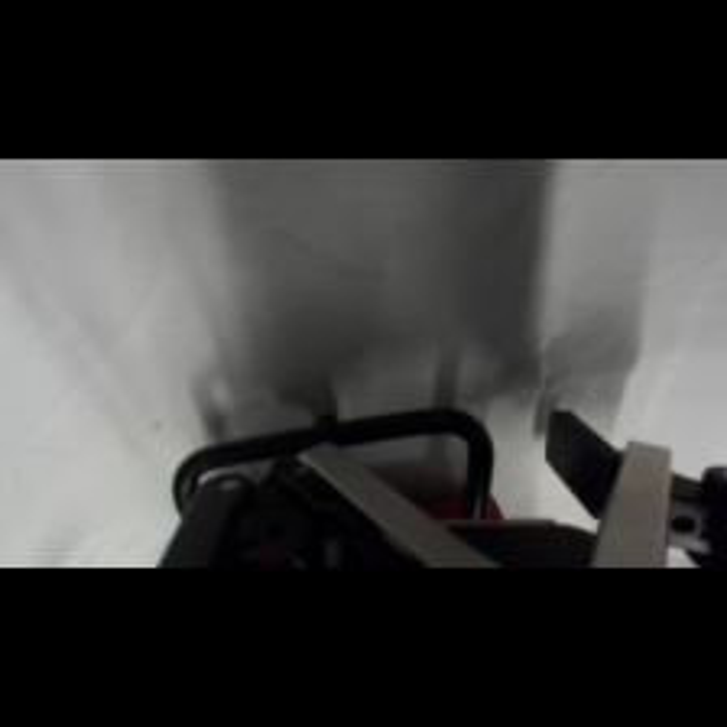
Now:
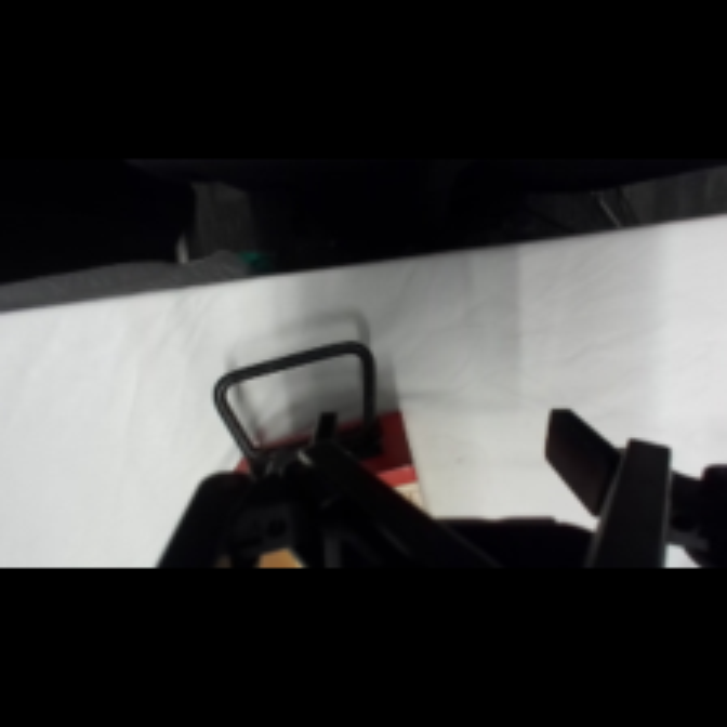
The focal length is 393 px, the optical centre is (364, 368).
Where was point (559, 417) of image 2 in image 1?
on the gripper
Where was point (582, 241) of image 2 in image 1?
out of view
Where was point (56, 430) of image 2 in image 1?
out of view
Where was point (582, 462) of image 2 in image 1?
on the gripper
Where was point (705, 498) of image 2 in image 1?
on the gripper
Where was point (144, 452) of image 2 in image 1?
out of view
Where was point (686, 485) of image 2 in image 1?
on the gripper
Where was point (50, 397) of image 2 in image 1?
out of view
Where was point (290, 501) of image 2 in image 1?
on the gripper
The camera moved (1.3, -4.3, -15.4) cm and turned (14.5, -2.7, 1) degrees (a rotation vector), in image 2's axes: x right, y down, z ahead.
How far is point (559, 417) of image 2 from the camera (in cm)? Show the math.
Match in image 1: it moves with the camera, so can't triangulate
Depth by eye: about 13.4 cm
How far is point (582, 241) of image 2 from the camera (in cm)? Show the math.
Match in image 1: out of view, so can't triangulate
Depth by eye: about 26.6 cm
